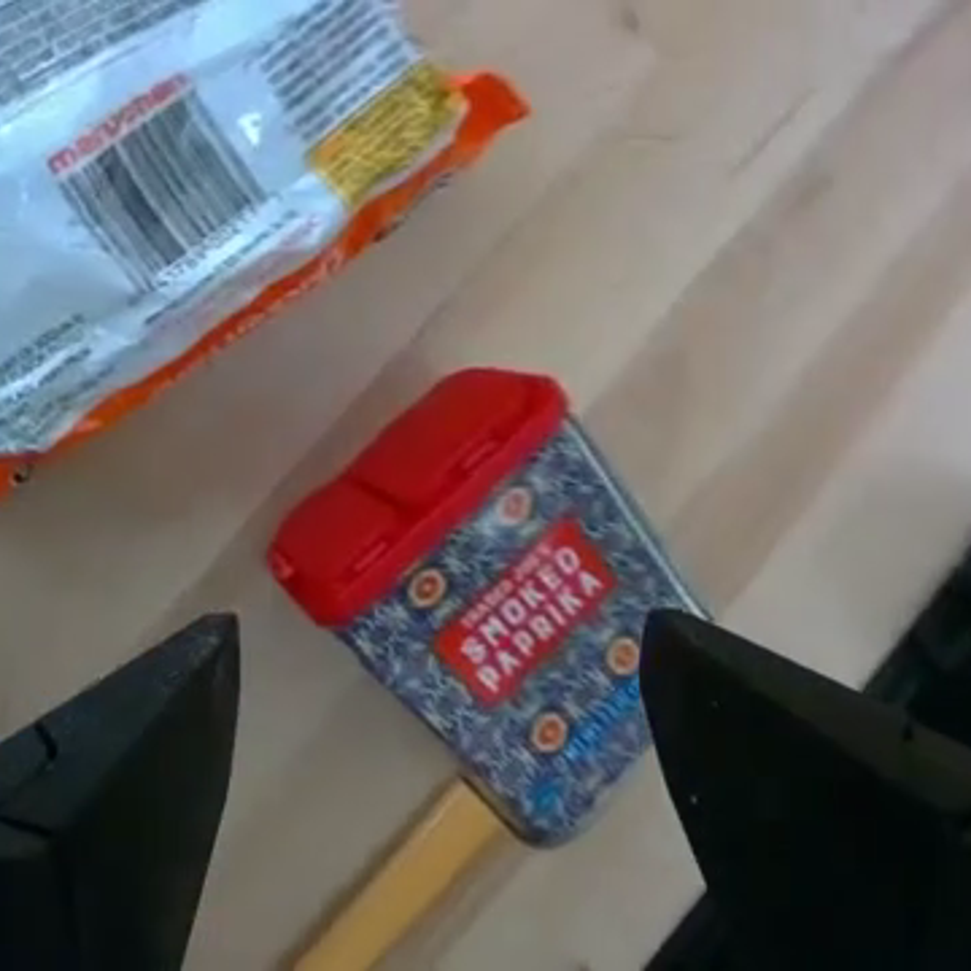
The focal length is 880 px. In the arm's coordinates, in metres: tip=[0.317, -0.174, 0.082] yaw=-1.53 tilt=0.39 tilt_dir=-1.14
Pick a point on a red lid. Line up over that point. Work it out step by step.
Red lid: pixel (373, 521)
Spot straight below the gripper: (262, 499)
Gap right in the picture ≈ 0.012 m
Gap up in the picture ≈ 0.004 m
Picture right, in the arm's axes = (cos(yaw), sin(yaw)) = (cos(-1.53), sin(-1.53)) = (0.041, -0.999)
Picture up, in the arm's axes = (-sin(yaw), cos(yaw)) = (0.999, 0.041)
Move = gap right * picture right + gap up * picture up = 0.012 * (0.041, -0.999) + 0.004 * (0.999, 0.041) = (0.004, -0.012) m
Goal = tip + move = (0.317, -0.174) + (0.004, -0.012) = (0.321, -0.186) m
Distance to move = sqrt(0.004^2 + (-0.012)^2) = 0.013 m
Lined up before the move (within 0.02 m)? 0.013 < 0.02, so yes
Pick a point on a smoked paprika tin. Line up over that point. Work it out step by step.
Smoked paprika tin: pixel (470, 554)
Spot straight below the gripper: (262, 499)
Gap right in the picture ≈ 0.029 m
Gap up in the picture ≈ -0.003 m
Picture right, in the arm's axes = (cos(yaw), sin(yaw)) = (cos(-1.53), sin(-1.53)) = (0.041, -0.999)
Picture up, in the arm's axes = (-sin(yaw), cos(yaw)) = (0.999, 0.041)
Move = gap right * picture right + gap up * picture up = 0.029 * (0.041, -0.999) + (-0.003) * (0.999, 0.041) = (-0.002, -0.029) m
Goal = tip + move = (0.317, -0.174) + (-0.002, -0.029) = (0.315, -0.203) m
Distance to move = sqrt((-0.002)^2 + (-0.029)^2) = 0.029 m
Lined up before the move (within 0.02 m)? 0.029 >= 0.02, so no
